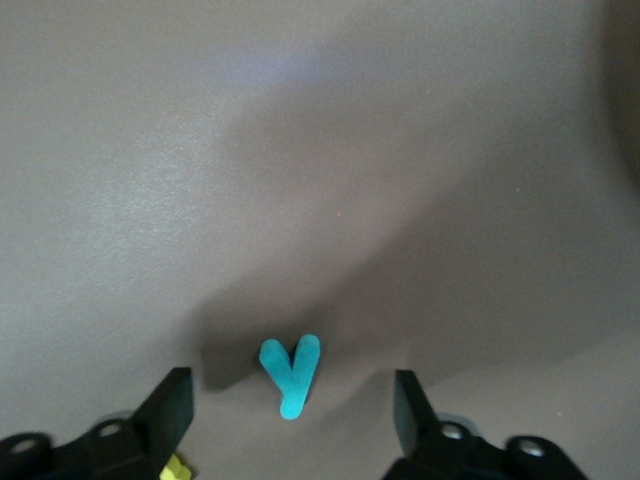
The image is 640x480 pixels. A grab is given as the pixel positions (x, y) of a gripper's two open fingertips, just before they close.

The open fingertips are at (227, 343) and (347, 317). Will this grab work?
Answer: No

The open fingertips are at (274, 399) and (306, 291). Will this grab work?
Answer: No

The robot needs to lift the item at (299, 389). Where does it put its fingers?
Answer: [[275, 285], [300, 455]]

